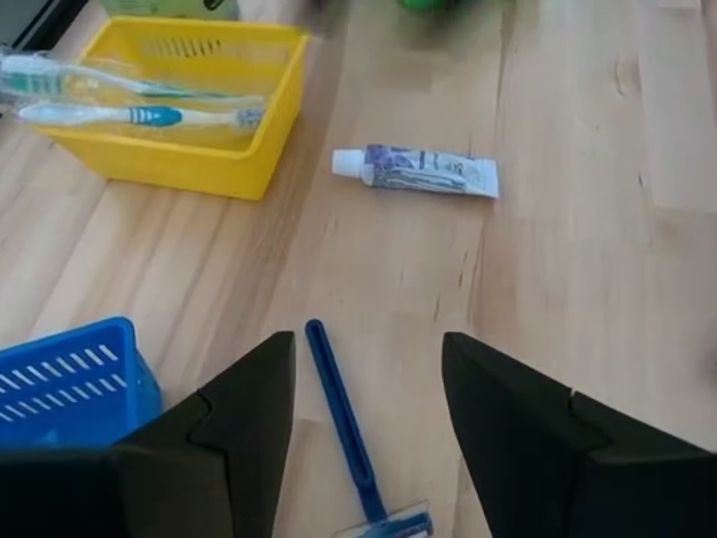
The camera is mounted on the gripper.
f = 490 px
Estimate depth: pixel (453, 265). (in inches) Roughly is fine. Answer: The depth is 11 in.
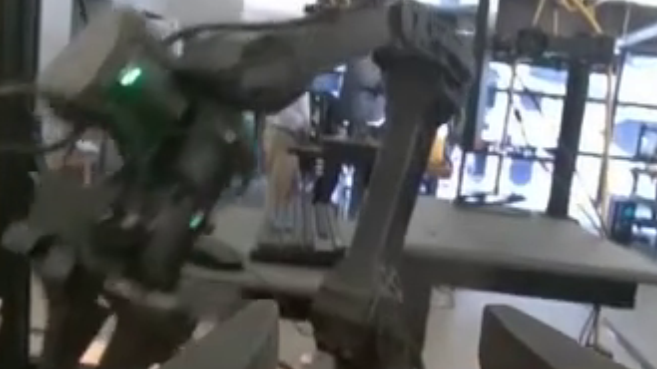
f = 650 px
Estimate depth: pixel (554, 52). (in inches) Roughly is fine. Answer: The depth is 47 in.
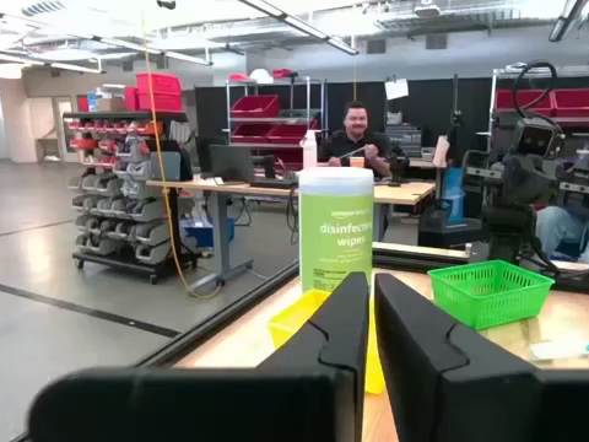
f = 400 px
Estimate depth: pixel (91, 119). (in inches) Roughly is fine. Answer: The depth is 120 in.
